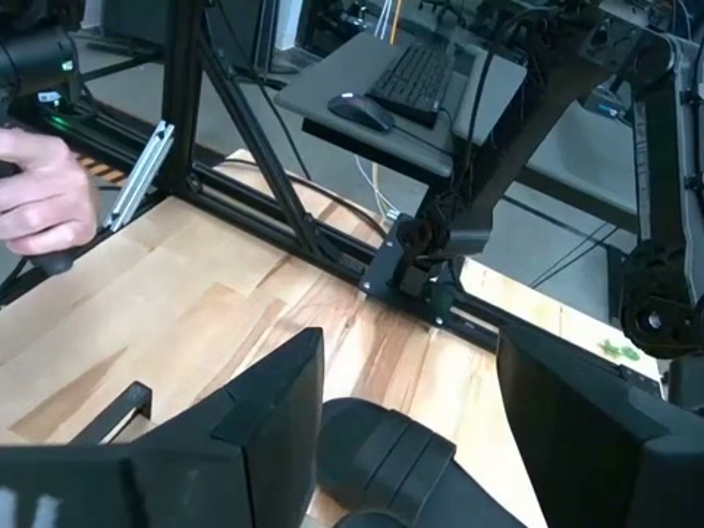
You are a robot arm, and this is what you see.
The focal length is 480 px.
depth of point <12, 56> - 29.4 cm
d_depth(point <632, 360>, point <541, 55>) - 28.7 cm
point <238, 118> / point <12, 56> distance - 28.9 cm
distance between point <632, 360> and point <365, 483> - 51.3 cm
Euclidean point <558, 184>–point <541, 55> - 44.0 cm
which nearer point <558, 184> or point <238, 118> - point <238, 118>
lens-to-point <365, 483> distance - 39.7 cm
